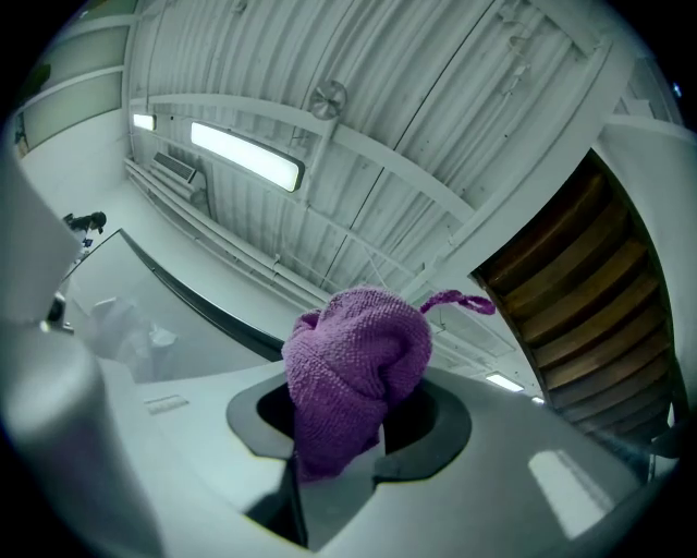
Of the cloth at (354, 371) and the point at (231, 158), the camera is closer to the cloth at (354, 371).
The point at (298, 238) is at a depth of 1617 mm.
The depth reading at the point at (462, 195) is 908 mm.
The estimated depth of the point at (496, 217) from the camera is 703 mm.
